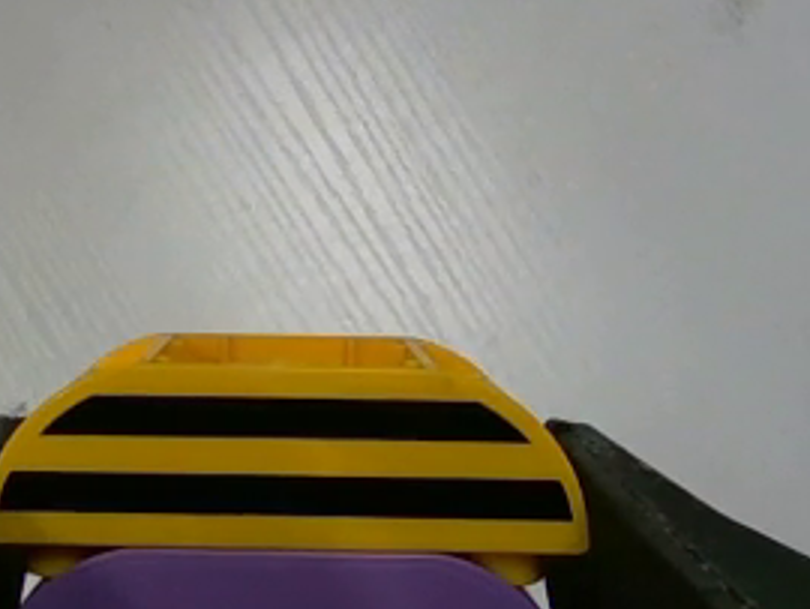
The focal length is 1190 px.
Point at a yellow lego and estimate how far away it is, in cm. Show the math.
Position in the image: (247, 442)
Edges: (13, 440), (564, 461)
Size in the image = √((564 - 13)² + (461 - 440)²) = 551 px
Physical size ≈ 5.6 cm
Depth = focal length × physical size / size in the image = 1190 × 5.6 / 551 = 12.1 cm
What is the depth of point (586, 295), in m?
0.331
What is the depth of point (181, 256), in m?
0.330
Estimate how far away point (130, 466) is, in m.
0.118
